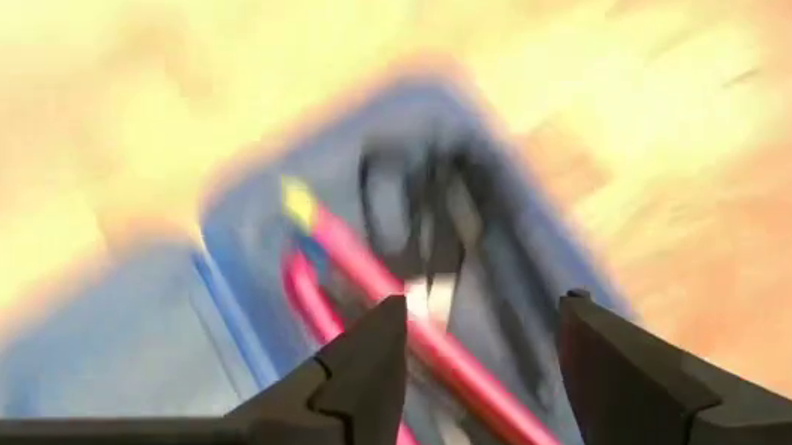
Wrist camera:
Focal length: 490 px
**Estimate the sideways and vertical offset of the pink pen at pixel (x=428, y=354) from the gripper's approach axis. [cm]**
Left by 1.2 centimeters / down by 7.3 centimeters.

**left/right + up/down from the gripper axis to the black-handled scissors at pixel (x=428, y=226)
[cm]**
Left by 1.2 centimeters / down by 2.4 centimeters.

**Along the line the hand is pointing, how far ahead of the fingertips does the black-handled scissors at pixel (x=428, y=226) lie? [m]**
About 0.119 meters.

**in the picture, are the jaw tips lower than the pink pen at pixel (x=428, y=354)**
No.

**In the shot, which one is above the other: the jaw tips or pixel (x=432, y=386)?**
The jaw tips.

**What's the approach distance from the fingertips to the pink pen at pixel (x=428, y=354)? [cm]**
About 8.7 centimeters.

